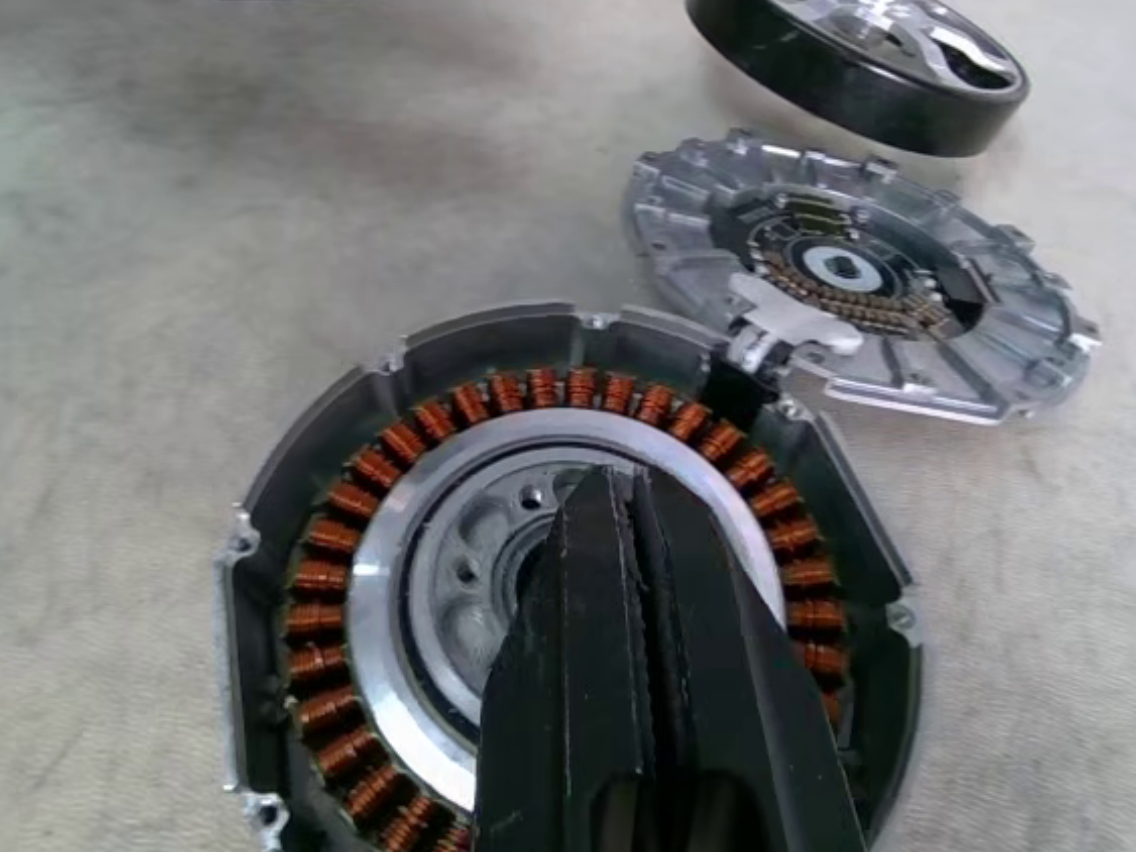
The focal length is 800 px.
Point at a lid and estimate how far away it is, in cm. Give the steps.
Location: (850, 275)
Edge pixels: (626, 201), (1087, 355)
Size in pixels = sqrt((1087 - 626)^2 + (355 - 201)^2) = 486 px
Actual size ≈ 8.7 cm
Depth = focal length * actual size / size in pixels = 800 * 8.7 / 486 = 14.3 cm
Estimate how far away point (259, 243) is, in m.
0.167
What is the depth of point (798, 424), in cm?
12.1
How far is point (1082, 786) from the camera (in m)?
0.114
